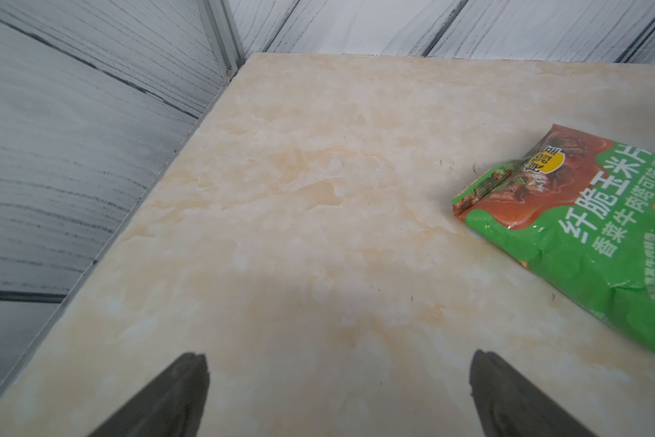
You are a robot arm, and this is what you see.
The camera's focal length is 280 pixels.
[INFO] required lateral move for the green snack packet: Right.
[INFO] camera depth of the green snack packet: 164 mm.
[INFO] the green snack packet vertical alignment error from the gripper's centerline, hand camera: 10 mm up.
